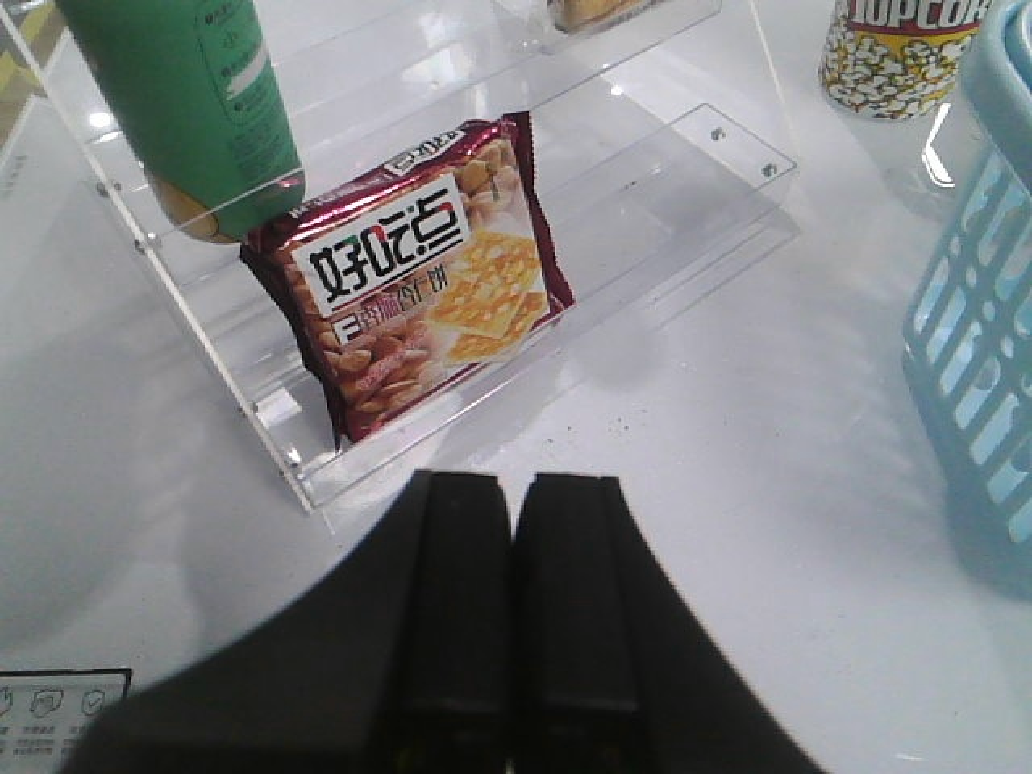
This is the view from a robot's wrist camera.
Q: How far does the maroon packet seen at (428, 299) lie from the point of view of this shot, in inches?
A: about 14.8 inches
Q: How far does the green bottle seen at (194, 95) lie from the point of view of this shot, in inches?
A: about 11.9 inches
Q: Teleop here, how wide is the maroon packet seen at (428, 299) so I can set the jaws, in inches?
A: about 5.3 inches
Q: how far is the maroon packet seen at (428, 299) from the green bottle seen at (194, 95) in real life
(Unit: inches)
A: about 5.1 inches
